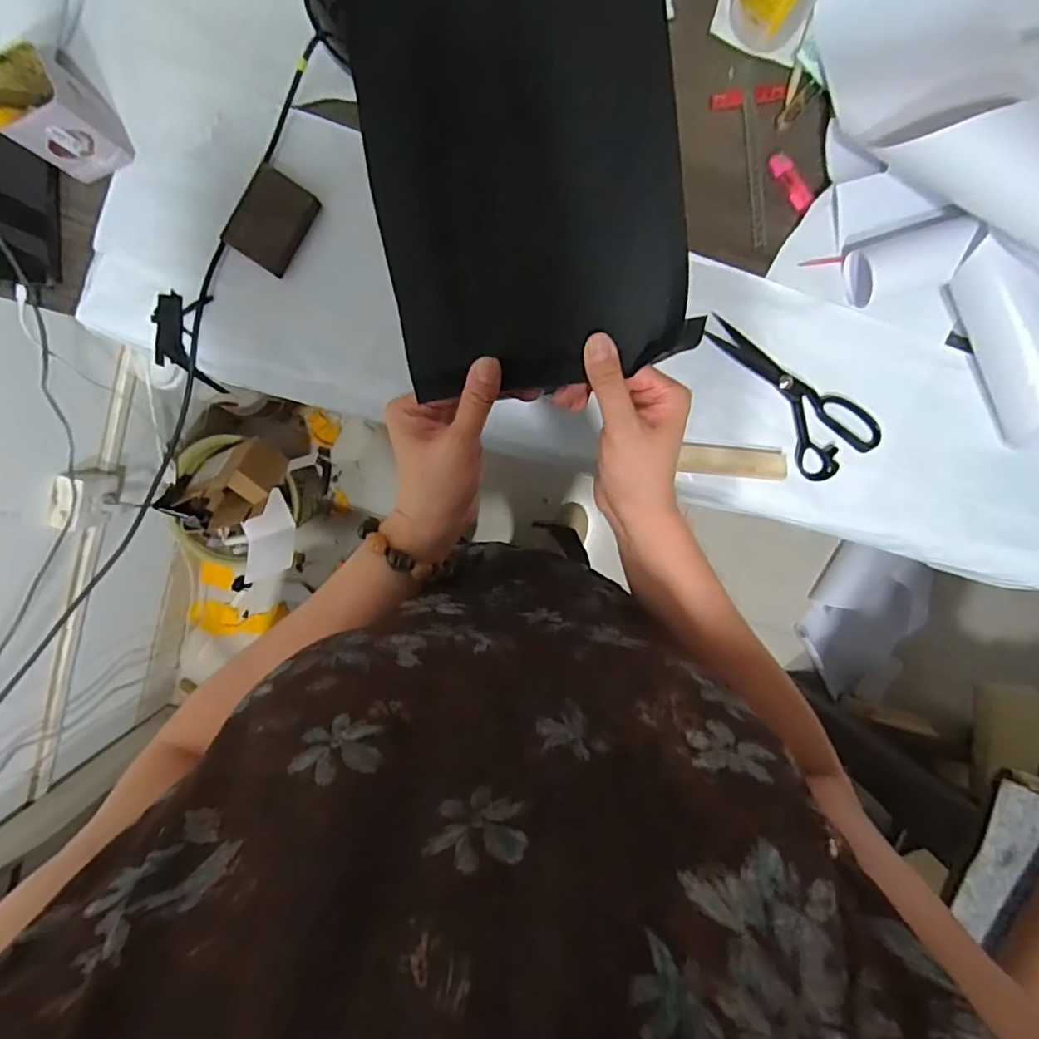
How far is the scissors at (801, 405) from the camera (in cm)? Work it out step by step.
Opposite edges: (716, 313), (831, 478)
Actual size parallel to the image plane ≈ 24.0 cm
Size in pixels = √((831 - 716)² + (478 - 313)²) = 201 px
Focal length ≈ 580 px
Depth = focal length × actual size / size in pixels = 580 × 24.0 / 201 = 69.3 cm
